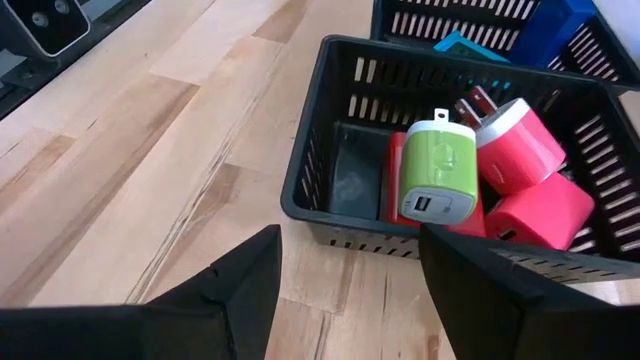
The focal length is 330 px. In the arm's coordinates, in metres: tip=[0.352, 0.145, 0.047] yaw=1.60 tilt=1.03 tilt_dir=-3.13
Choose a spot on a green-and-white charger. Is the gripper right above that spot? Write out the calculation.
Green-and-white charger: at (438, 166)
Where the gripper would land: (344, 291)
Gap right in the picture ≈ 0.032 m
Gap up in the picture ≈ 0.027 m
Picture right, in the arm's axes = (cos(yaw), sin(yaw)) = (cos(1.60), sin(1.60)) = (-0.029, 1.000)
Picture up, in the arm's axes = (-sin(yaw), cos(yaw)) = (-1.000, -0.029)
Move = gap right * picture right + gap up * picture up = 0.032 * (-0.029, 1.000) + 0.027 * (-1.000, -0.029) = (-0.028, 0.031) m
Target = tip + move = (0.352, 0.145) + (-0.028, 0.031) = (0.324, 0.176) m
Distance to move = sqrt((-0.028)^2 + 0.031^2) = 0.042 m
Lined up (within 0.02 m)? 0.042 >= 0.02, so no
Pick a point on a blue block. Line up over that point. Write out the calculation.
Blue block: at (558, 16)
Where the gripper would land: (344, 291)
Gap right in the picture ≈ 0.140 m
Gap up in the picture ≈ 0.160 m
Picture right, in the arm's axes = (cos(yaw), sin(yaw)) = (cos(1.60), sin(1.60)) = (-0.029, 1.000)
Picture up, in the arm's axes = (-sin(yaw), cos(yaw)) = (-1.000, -0.029)
Move = gap right * picture right + gap up * picture up = 0.140 * (-0.029, 1.000) + 0.160 * (-1.000, -0.029) = (-0.164, 0.135) m
Target = tip + move = (0.352, 0.145) + (-0.164, 0.135) = (0.188, 0.280) m
Distance to move = sqrt((-0.164)^2 + 0.135^2) = 0.212 m
Lined up before the move (within 0.02 m)? 0.212 >= 0.02, so no
